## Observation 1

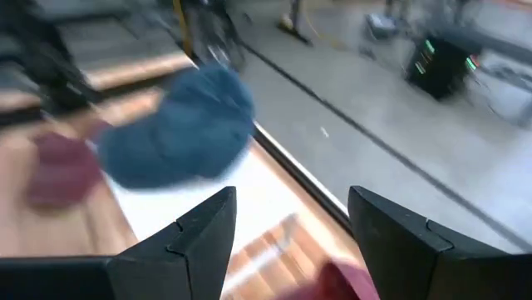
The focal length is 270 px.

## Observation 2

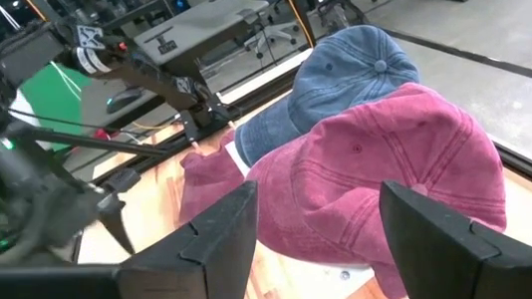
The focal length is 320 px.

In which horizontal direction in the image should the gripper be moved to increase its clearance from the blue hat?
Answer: left
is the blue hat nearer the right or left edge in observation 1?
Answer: left
